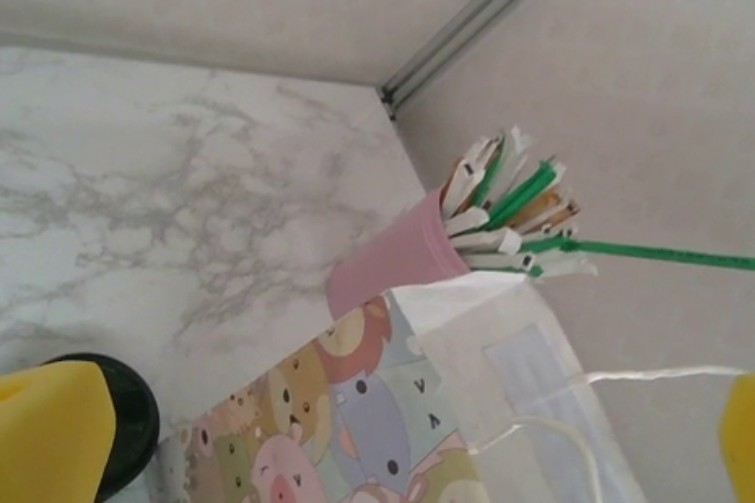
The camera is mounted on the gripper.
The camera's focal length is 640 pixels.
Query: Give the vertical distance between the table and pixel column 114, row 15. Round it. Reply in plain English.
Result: Pixel column 114, row 15 is 3 cm above the table.
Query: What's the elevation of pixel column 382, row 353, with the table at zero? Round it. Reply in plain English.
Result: Pixel column 382, row 353 is 25 cm above the table.
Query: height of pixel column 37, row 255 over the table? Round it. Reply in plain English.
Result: Measured up from the table, pixel column 37, row 255 is at 0 cm.
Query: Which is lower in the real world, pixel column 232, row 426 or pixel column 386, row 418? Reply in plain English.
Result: The one that's lower is pixel column 232, row 426.
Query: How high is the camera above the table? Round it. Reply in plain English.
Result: The lens's height over the table is 45 cm.
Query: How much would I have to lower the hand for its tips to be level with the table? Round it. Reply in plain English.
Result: To bring its tips level with the table, the hand must descend 38 cm.
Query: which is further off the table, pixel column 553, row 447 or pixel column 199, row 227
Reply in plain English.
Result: The one that's higher is pixel column 553, row 447.
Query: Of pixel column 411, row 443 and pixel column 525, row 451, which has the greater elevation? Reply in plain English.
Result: The one that's higher is pixel column 411, row 443.
